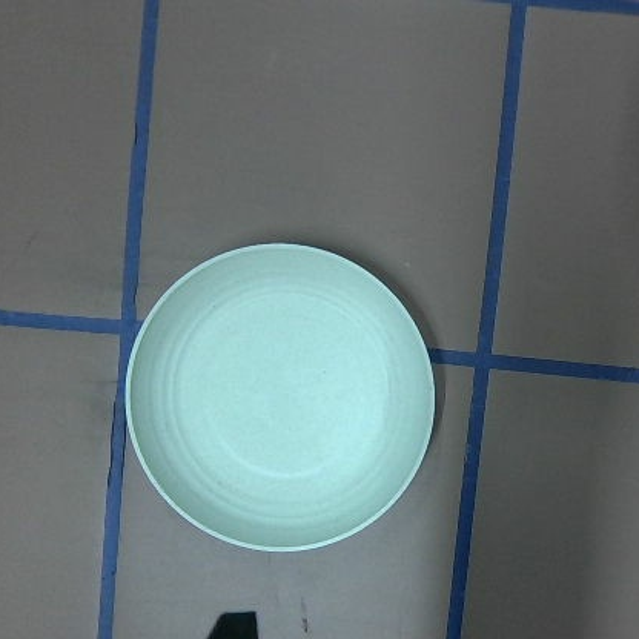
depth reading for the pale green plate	48.5 centimetres
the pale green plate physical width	20.1 centimetres
